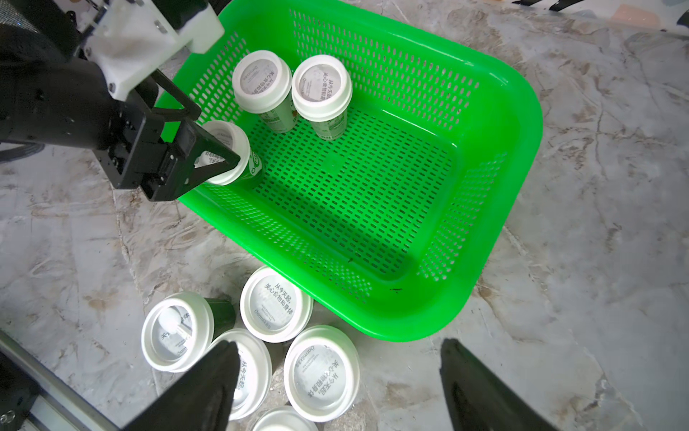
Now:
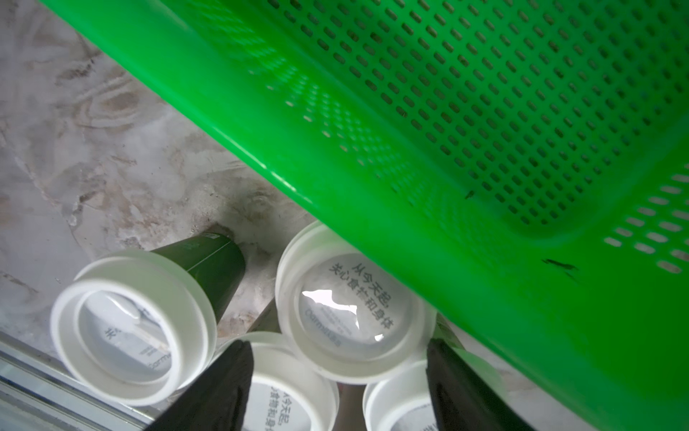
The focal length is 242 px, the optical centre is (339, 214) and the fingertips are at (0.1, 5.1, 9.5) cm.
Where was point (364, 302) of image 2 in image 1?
[280, 302]
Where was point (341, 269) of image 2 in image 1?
[270, 287]
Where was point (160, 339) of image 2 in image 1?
[187, 333]
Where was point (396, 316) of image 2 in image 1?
[294, 307]
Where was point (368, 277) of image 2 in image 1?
[281, 289]
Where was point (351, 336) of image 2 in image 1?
[274, 320]
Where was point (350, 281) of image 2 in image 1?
[274, 293]
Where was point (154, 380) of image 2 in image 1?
[179, 359]
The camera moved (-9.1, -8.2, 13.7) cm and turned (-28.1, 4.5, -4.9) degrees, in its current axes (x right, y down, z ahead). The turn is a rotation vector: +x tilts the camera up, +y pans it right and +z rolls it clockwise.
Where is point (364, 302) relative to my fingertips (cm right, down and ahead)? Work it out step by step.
In image 1: (280, 302)
Lens distortion: small
Corrected for the turn = (280, 302) rotated by (28.1, -4.5, 4.9) degrees = (260, 174)
Parallax in y = 174 − 302 = -128 px
Pixels from centre = 174 − 214 = -40 px
Depth = (focal length × move down − pixels from centre × move ahead) / parallax = (242 × (-8.2) − (-40) × 13.7) / (-128) = (-1984.4 − (-548)) / (-128) = -1436.4 / (-128) = 11.2 cm
Right of the camera ≈ 1.2 cm
Down from the camera ≈ 3.8 cm
Offset = (right, down, depth) − fingertips = (1.2, 3.8, 11.2) − (0.1, 5.1, 9.5) = (1.1, -1.3, 1.7) cm
Between the fingers? no
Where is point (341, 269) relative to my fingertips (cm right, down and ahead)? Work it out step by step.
In image 1: (270, 287)
Lens distortion: small
Corrected for the turn = (270, 287) rotated by (28.1, -4.5, 4.9) degrees = (249, 159)
Parallax in y = 159 − 269 = -110 px
Pixels from centre = 159 − 214 = -55 px
Depth = (focal length × move down − pixels from centre × move ahead) / parallax = (242 × (-8.2) − (-55) × 13.7) / (-110) = (-1984.4 − (-753.5)) / (-110) = -1230.9 / (-110) = 11.2 cm
Right of the camera = (x − centre x) × depth / focal length = (341 − 339) × 11.2 / 242 = 0.1 cm
Down from the camera = (y − centre y) × depth / focal length = (269 − 214) × 11.2 / 242 = 2.5 cm
Offset = (right, down, depth) − fingertips = (0.1, 2.5, 11.2) − (0.1, 5.1, 9.5) = (0.0, -2.6, 1.7) cm
Between the fingers? no
